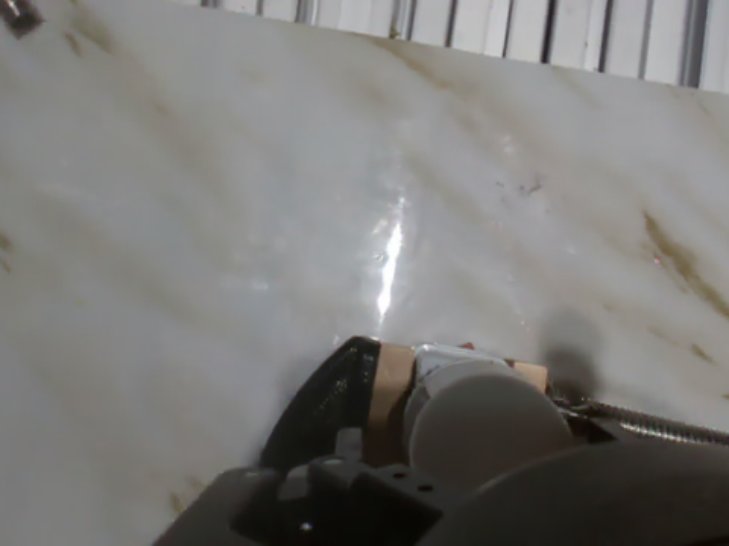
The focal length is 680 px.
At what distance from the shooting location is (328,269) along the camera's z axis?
313 millimetres

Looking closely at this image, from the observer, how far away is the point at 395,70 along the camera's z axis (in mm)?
322

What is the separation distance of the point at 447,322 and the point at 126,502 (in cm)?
16.3

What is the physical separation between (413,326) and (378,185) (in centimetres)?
6.7

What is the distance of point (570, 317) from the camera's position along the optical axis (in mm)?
315

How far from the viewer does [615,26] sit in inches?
12.93

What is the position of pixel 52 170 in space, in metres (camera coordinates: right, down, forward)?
(-0.142, -0.047, 0.311)

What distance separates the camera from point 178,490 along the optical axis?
30.3 centimetres

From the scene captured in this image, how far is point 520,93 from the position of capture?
12.71 inches

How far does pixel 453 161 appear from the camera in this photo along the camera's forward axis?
319mm

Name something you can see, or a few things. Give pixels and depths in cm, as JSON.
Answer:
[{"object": "light bulb", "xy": [485, 425], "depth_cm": 19.4}]

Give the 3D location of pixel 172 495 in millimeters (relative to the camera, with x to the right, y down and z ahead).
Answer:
(-85, 98, 303)

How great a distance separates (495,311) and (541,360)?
3.0 cm

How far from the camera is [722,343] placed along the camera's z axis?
316 mm
